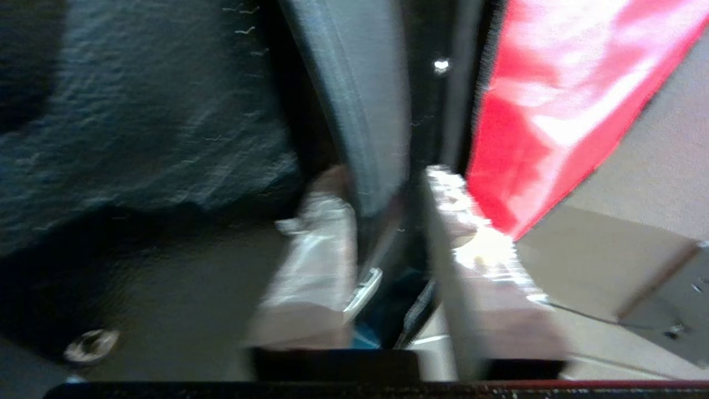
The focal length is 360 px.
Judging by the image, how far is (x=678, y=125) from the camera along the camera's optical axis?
0.288 metres

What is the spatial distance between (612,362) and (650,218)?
0.307 m

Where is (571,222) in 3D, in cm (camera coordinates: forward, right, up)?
(42.2, 25.9, -2.6)

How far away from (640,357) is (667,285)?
168mm

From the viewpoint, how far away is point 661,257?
0.371m

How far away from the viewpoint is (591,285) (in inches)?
18.31

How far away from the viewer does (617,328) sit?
1.577ft

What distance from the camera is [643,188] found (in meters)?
0.339

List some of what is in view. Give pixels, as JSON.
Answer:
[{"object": "red lid", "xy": [553, 89]}, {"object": "grey edge strip", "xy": [360, 111]}]

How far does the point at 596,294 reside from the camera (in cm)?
46.9

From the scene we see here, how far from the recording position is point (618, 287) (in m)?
0.437

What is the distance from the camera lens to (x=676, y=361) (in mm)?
445

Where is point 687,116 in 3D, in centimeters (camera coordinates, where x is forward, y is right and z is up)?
(28.0, 26.5, 6.8)
